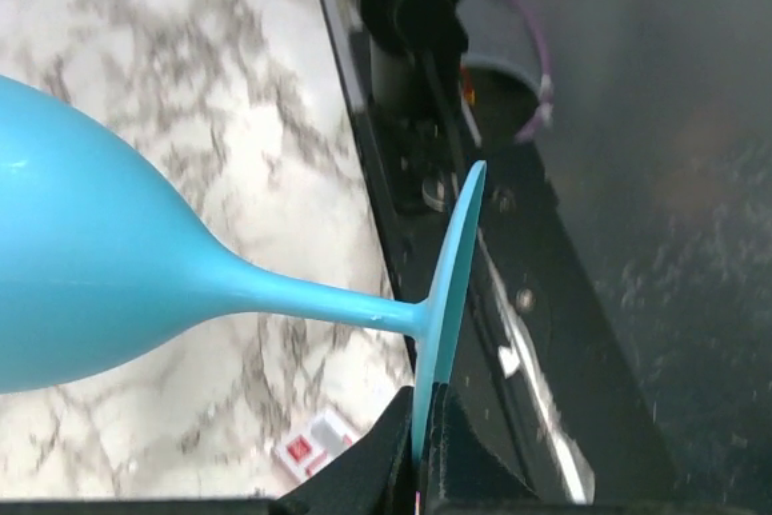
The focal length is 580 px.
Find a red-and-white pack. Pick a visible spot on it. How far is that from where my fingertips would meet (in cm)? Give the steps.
Where the fingertips would meet: pixel (425, 400), depth ≈ 14.9 cm
Red-and-white pack: pixel (316, 443), depth ≈ 29.1 cm
Ahead = object depth − fingertip depth = 29.1 − 14.9 = 14.2 cm
Right of the fingertips ≈ -6.2 cm
Down from the fingertips ≈ 4.0 cm
Total distance = √(ahead² + right² + down²) = √(14.2² + (-6.2)² + 4.0²) = 16.0 cm
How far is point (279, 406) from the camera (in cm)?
31.5
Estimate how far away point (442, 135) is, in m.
0.418
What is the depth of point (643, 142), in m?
0.444
